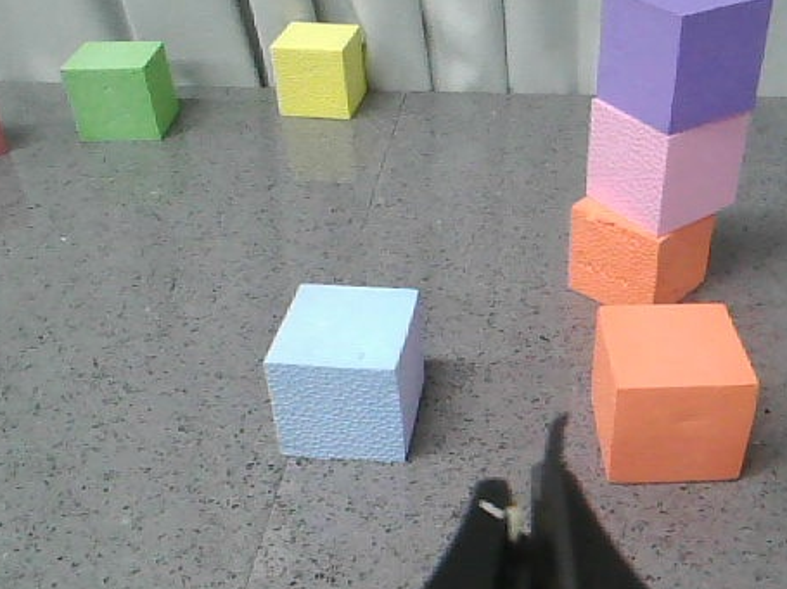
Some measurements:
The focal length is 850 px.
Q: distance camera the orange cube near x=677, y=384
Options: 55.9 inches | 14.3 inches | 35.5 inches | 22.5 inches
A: 14.3 inches
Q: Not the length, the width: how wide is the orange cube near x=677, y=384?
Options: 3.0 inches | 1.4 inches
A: 3.0 inches
